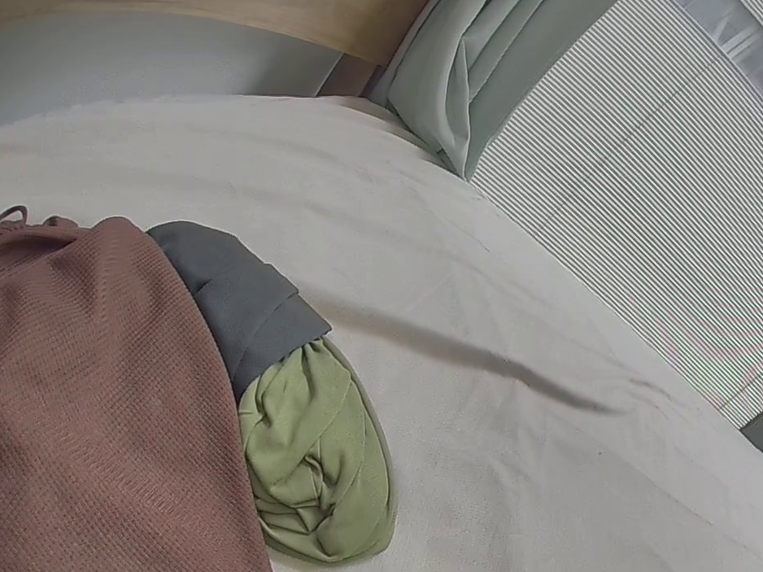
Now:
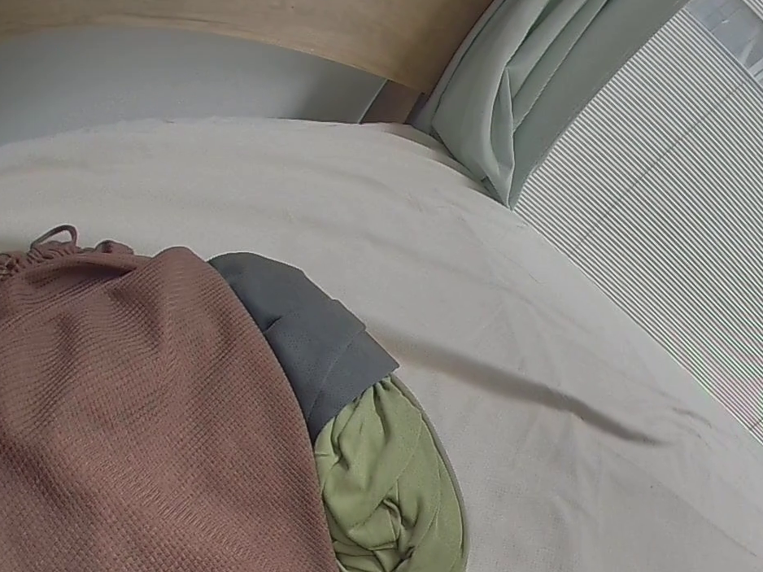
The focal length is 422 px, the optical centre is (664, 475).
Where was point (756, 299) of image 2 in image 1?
[718, 272]
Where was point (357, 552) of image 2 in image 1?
[278, 509]
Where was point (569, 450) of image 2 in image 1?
[513, 415]
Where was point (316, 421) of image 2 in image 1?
[240, 380]
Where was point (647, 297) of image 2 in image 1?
[608, 269]
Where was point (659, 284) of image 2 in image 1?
[619, 256]
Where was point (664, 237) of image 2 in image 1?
[624, 208]
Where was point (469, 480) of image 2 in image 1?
[403, 442]
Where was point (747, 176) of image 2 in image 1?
[709, 147]
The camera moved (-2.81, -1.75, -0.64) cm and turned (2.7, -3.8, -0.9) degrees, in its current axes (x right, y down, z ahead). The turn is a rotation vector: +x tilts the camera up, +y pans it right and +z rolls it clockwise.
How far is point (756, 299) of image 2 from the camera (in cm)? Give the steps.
In image 1: (718, 272)
Lens distortion: too large to triangulate
Depth by eye ≈ 119.8 cm
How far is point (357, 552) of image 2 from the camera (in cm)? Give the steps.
In image 1: (278, 509)
Lens distortion: too large to triangulate
Depth by eye ≈ 19.7 cm
